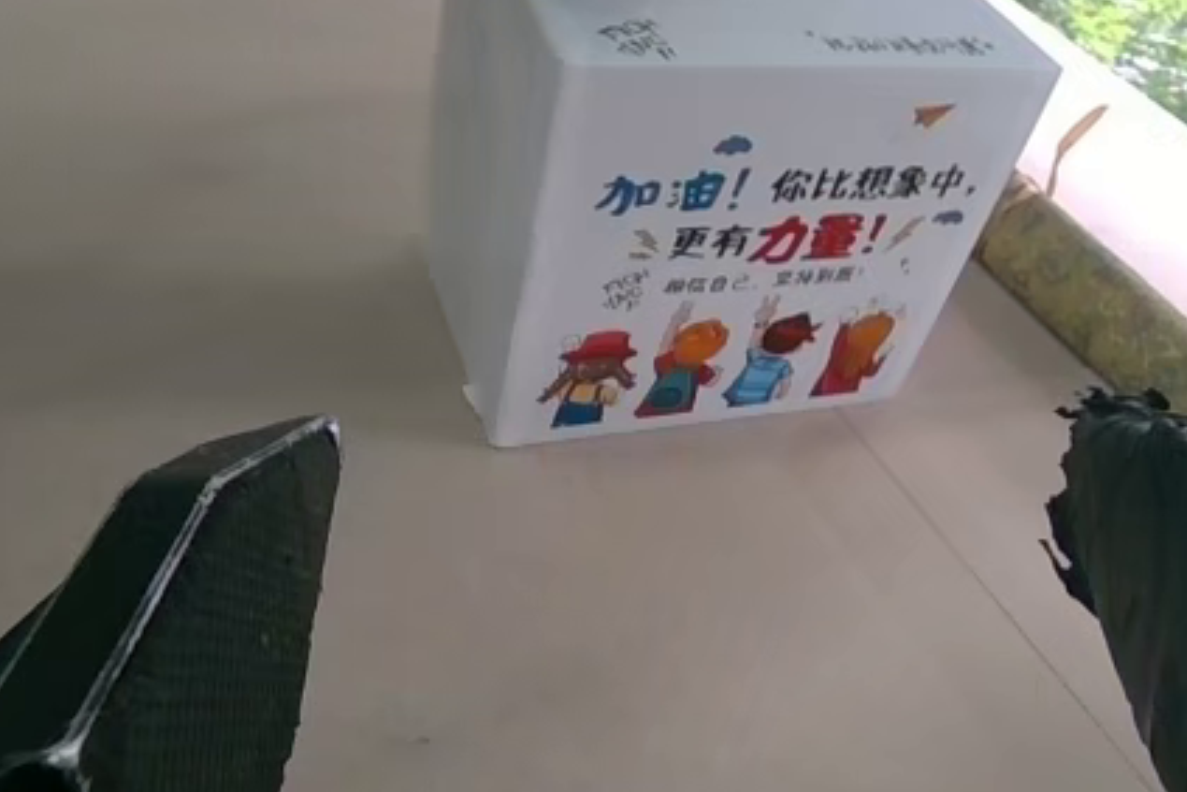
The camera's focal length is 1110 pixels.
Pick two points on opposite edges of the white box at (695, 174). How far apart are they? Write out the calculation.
Actual size ≈ 18.5 cm
Opposite edges: (434, 158), (997, 193)
Apparent size = √((997 - 434)² + (193 - 158)²) = 564 px
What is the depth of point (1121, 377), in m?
0.44
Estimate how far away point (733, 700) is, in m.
0.32
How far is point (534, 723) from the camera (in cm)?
30.0
